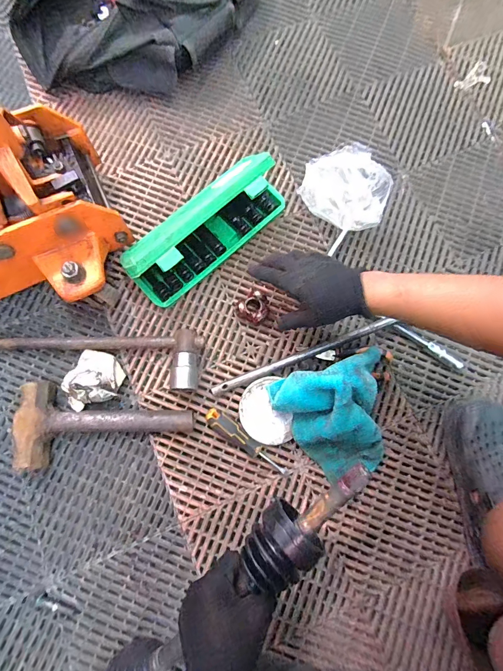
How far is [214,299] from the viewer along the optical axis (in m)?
0.58

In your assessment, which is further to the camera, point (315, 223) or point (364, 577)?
point (315, 223)

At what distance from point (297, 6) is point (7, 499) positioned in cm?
106.6

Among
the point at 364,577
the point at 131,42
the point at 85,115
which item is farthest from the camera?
the point at 85,115

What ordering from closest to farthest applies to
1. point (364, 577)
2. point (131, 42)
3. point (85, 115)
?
point (364, 577)
point (131, 42)
point (85, 115)

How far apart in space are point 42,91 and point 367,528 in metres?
0.98

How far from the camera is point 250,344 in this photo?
1.857ft

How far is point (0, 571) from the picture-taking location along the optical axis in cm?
48.5

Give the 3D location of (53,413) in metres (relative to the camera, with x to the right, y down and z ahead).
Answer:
(-0.297, 0.117, 0.502)

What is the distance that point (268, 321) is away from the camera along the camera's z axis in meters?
0.57

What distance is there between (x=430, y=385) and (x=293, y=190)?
0.42 m

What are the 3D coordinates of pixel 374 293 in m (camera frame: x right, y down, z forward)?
(0.141, -0.047, 0.382)

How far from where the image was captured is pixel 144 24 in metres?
0.57

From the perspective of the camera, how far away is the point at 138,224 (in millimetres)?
603

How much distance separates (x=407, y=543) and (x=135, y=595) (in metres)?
0.41

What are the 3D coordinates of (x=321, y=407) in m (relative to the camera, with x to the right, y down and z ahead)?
(0.098, 0.100, 0.465)

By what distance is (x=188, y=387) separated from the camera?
20.21 inches

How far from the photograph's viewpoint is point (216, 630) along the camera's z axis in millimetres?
334

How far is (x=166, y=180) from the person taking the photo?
0.62 meters

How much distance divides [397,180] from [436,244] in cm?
14.1

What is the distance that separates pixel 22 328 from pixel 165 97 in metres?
0.52

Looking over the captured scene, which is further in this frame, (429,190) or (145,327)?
(429,190)

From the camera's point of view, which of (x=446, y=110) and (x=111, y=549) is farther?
(x=446, y=110)
